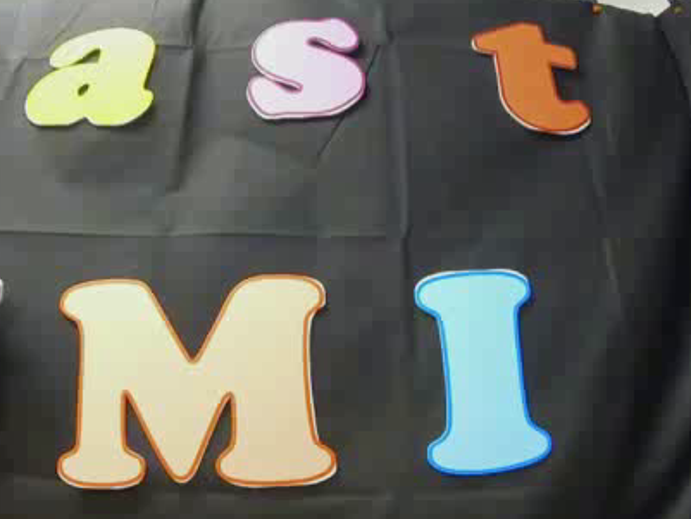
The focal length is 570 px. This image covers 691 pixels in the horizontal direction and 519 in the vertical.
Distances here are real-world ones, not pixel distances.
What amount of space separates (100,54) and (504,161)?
745mm

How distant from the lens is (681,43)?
923mm

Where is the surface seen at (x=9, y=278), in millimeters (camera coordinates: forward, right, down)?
(706, -492, 18)

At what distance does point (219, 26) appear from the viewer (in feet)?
3.078

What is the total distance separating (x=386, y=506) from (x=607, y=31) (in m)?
1.087

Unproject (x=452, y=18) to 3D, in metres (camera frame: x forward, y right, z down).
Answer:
(0.974, 0.207, -0.539)

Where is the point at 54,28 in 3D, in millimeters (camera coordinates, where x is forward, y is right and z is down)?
(912, -572, -547)

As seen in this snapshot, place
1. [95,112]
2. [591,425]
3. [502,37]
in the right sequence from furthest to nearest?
[502,37], [95,112], [591,425]

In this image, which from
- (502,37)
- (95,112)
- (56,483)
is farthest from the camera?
(502,37)

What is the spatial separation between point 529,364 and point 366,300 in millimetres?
256

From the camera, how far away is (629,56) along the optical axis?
0.950 m

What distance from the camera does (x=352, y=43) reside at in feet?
3.081

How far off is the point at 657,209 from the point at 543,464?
1.671 ft

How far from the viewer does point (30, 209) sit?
2.470 feet

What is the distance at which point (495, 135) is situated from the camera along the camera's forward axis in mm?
875

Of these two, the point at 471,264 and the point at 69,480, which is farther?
the point at 471,264

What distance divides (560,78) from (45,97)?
92.8cm

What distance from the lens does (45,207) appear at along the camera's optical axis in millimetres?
757

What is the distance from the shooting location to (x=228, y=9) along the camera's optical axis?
3.140 feet

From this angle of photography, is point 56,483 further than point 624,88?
No

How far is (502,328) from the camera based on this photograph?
75.9 cm

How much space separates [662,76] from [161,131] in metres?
0.957
